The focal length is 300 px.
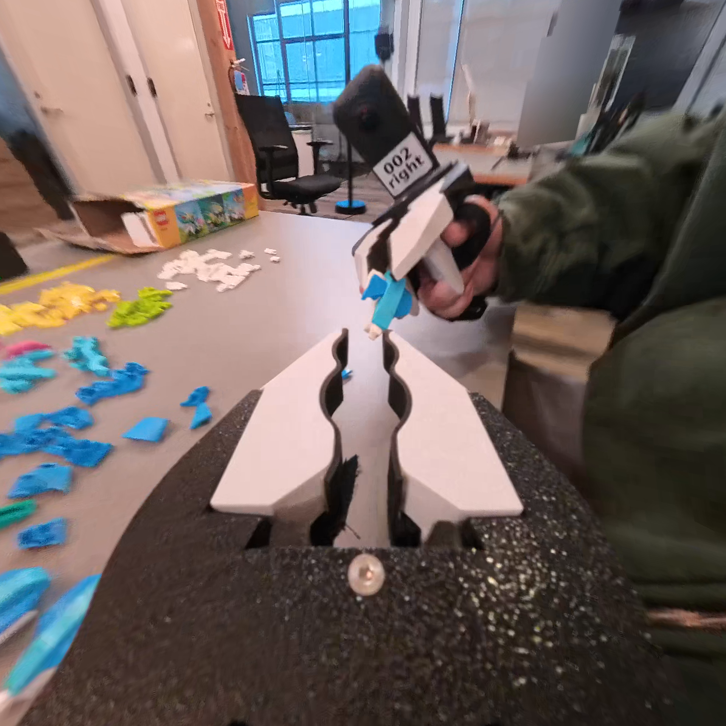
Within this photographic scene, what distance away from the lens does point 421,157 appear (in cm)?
24.0

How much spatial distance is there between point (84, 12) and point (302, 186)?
291.5cm

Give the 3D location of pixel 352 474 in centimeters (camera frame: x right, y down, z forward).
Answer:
(-0.6, 6.9, 18.8)

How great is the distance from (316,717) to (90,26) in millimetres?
4998

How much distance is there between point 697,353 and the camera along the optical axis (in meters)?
0.157

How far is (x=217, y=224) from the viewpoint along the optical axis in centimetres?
58.8

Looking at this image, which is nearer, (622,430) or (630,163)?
(622,430)

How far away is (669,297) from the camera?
20.9cm

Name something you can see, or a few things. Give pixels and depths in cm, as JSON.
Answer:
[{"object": "dark green sleeve", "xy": [589, 220], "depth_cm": 27.1}, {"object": "grey table", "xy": [275, 314], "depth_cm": 34.0}]

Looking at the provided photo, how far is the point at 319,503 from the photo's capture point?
0.072 m

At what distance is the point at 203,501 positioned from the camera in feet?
0.210

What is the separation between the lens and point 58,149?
2.845 m

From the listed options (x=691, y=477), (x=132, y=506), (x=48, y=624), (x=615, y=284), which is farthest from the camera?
(x=615, y=284)

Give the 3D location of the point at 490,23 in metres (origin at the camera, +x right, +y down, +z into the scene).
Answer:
(2.030, -5.389, 4.831)

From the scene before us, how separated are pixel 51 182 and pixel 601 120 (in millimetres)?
4708

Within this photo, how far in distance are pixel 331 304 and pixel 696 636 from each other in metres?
0.341

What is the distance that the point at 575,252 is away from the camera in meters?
0.277

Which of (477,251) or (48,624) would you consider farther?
(477,251)
